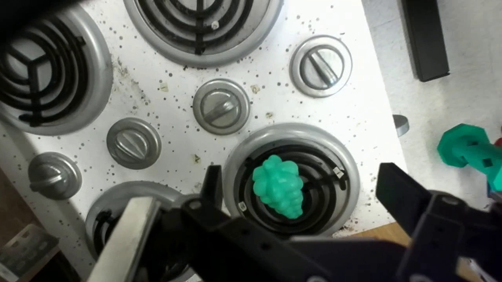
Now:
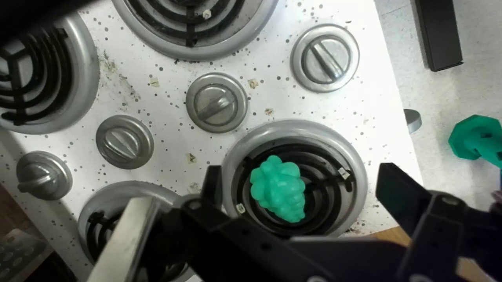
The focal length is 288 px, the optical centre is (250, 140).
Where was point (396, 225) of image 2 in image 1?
[386, 223]
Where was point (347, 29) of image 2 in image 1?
[341, 40]
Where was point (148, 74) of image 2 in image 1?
[158, 79]
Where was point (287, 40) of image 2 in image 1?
[286, 50]
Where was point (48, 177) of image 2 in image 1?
[59, 176]
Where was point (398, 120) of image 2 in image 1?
[387, 124]
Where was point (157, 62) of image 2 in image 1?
[167, 68]
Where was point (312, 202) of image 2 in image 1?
[309, 200]
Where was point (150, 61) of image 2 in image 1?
[160, 68]
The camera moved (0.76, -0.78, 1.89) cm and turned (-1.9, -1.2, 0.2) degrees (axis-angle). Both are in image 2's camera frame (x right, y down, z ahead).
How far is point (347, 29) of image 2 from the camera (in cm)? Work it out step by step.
In image 1: (341, 40)
Lens distortion: small
Corrected for the turn = (341, 40) rotated by (1.9, 1.2, -0.2) degrees = (348, 28)
Disparity in x = 348 - 347 = 1 px, too small to triangulate
Estimated depth ~ 22.1 cm
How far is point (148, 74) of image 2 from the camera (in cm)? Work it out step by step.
In image 1: (158, 79)
Lens distortion: small
Corrected for the turn = (158, 79) rotated by (1.9, 1.2, -0.2) degrees = (164, 70)
Disparity in x = 164 - 148 = 16 px
Pixels from centre = 164 - 250 = -86 px
Depth = (focal length * move right - pixels from centre * move ahead) / disparity = (288 * 0.76 - (-86) * 1.89) / 16 = (218.88 - (-162.54)) / 16 = 381.42 / 16 = 23.8 cm
